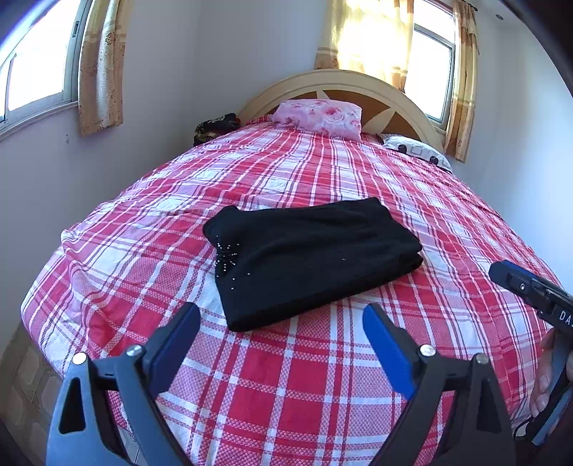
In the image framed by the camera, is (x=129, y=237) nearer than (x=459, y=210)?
Yes

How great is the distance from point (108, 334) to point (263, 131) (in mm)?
1154

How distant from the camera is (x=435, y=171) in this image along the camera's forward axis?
3.446ft

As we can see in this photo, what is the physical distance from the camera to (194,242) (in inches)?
11.18

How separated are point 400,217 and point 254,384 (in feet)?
1.405

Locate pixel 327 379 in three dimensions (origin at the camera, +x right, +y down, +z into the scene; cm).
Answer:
(4.3, 11.9, 16.6)

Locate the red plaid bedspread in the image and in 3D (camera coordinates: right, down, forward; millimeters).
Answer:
(287, 386), at (7, 120, 159)

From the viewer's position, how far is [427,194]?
2.059 ft

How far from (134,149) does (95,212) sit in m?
1.094

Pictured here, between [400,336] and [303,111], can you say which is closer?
[400,336]

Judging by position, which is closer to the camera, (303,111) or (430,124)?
(303,111)

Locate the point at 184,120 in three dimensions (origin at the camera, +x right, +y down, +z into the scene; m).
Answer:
(-0.832, -1.104, 1.579)

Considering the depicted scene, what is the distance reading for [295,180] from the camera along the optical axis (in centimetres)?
50.5

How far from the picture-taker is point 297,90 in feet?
4.763

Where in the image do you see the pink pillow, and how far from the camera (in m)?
(318, 116), 1.142 m

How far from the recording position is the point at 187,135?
5.587 feet

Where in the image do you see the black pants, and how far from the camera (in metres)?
(307,258), 0.262 metres

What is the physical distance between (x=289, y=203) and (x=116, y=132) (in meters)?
1.223

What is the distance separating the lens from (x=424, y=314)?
0.227 meters

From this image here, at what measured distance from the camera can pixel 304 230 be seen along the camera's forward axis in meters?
0.298
